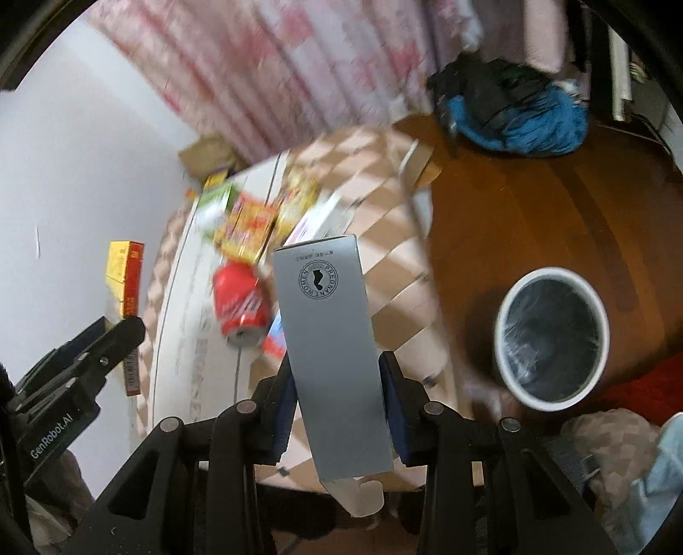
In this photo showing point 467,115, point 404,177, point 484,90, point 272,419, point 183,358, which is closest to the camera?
point 272,419

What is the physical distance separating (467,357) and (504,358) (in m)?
0.290

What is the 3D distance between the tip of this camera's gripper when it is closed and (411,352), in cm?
15.8

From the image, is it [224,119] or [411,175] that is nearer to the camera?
[411,175]

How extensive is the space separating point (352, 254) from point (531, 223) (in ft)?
2.845

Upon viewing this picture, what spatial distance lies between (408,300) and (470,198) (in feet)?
2.292

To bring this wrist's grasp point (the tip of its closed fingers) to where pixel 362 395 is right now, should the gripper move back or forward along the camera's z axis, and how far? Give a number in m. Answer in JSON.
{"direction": "back", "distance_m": 0.032}

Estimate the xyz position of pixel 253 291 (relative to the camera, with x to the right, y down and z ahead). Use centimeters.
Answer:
(-10.6, 0.2, 31.3)

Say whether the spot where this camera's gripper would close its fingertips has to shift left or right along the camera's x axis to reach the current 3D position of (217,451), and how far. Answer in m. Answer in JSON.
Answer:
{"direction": "left", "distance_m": 0.033}

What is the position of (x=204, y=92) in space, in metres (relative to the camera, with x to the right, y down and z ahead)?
(-0.467, -0.681, 0.626)

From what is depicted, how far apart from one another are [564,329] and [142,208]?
4.757 feet

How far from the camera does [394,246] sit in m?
0.319

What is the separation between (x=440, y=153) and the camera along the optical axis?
0.895 m

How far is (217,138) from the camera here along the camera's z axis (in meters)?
0.978

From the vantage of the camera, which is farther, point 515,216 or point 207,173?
point 207,173

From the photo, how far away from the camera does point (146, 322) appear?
0.468 m

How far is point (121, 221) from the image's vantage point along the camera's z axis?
2.380 feet

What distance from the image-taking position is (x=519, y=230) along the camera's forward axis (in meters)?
0.681

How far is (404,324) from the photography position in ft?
0.918

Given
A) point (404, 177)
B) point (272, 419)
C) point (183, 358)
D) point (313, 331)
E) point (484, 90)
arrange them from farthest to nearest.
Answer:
point (484, 90) > point (404, 177) > point (183, 358) > point (313, 331) > point (272, 419)

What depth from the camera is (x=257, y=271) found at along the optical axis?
0.386m

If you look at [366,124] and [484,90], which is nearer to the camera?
[484,90]

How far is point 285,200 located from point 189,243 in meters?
0.285

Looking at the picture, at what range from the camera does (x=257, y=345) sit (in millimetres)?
338

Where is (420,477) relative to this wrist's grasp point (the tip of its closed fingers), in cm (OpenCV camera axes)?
(8.2, 15.7, 8.3)

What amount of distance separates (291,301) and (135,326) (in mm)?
108

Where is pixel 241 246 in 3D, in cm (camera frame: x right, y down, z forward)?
(-15.2, -6.6, 38.5)
